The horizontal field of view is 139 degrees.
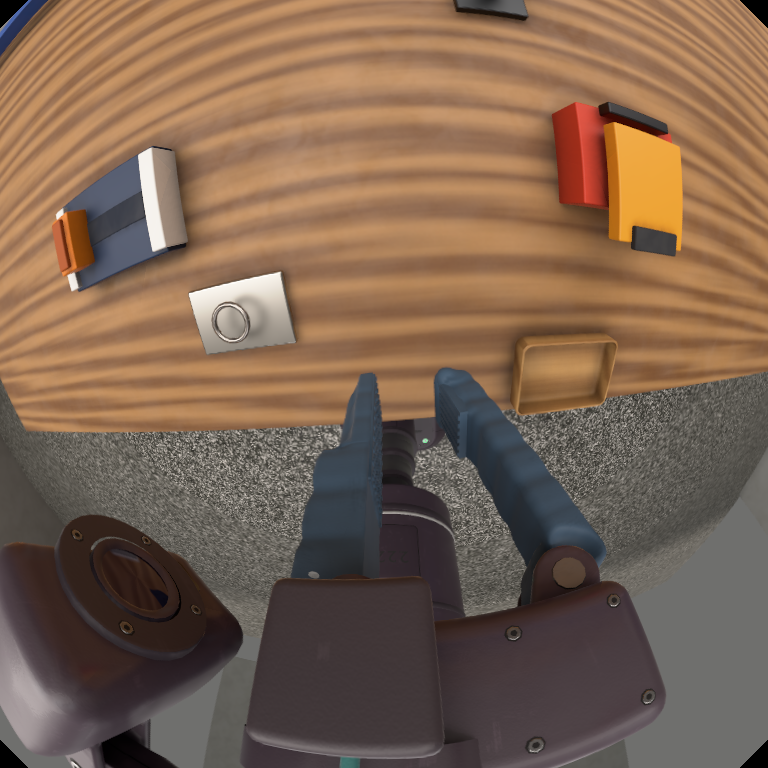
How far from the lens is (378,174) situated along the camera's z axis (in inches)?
9.74

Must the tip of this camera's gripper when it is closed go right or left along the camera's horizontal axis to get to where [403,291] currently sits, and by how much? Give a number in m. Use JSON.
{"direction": "right", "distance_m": 0.022}

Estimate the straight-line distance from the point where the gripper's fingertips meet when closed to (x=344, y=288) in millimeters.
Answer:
148

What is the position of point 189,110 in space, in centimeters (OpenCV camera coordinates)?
(-20.6, -28.9, 19.7)

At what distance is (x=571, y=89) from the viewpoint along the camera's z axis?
0.181 metres

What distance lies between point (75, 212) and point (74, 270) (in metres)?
0.069

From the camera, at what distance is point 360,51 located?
0.586 ft

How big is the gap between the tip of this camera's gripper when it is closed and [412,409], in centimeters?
17.5

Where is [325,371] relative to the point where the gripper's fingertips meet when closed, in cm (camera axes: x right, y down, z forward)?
(-6.3, -2.2, 14.7)

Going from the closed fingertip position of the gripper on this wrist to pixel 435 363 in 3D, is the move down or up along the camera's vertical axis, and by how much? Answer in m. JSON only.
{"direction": "up", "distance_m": 0.030}

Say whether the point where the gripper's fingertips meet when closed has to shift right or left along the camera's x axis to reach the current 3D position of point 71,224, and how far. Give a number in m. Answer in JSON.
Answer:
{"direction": "left", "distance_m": 0.343}

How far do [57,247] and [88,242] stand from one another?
0.042m

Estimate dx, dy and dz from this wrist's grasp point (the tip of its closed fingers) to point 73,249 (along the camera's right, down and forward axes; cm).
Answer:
(-34.0, -15.6, 0.0)

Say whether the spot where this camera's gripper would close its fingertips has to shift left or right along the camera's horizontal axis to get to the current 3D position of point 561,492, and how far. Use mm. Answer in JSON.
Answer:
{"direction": "right", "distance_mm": 66}

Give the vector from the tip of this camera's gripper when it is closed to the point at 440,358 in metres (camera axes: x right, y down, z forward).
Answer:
(0.064, -0.036, 0.136)

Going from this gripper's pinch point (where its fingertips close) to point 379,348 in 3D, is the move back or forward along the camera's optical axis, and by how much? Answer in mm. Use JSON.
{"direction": "forward", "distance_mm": 132}

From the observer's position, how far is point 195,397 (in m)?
0.372

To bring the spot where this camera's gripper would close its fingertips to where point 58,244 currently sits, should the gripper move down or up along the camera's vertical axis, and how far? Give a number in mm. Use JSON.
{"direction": "up", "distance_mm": 163}

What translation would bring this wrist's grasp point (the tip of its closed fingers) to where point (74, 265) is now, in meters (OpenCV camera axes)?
(-0.341, -0.139, 0.007)
